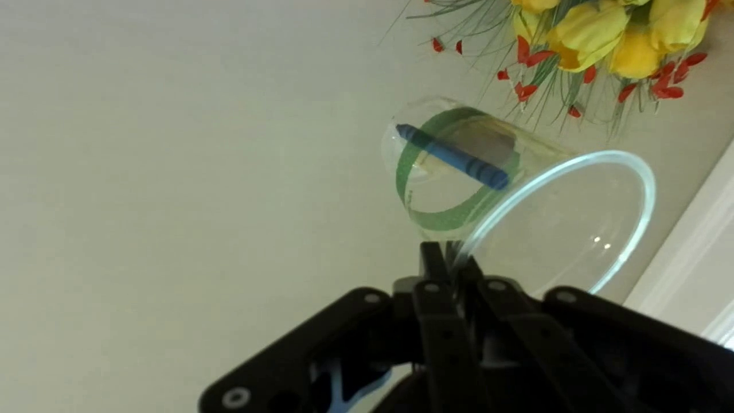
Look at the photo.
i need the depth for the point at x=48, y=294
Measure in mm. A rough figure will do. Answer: 576 millimetres.
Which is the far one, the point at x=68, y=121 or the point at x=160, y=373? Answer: The point at x=160, y=373.
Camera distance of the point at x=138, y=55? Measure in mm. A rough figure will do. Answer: 460 millimetres.
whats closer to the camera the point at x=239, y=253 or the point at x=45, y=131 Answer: The point at x=45, y=131.
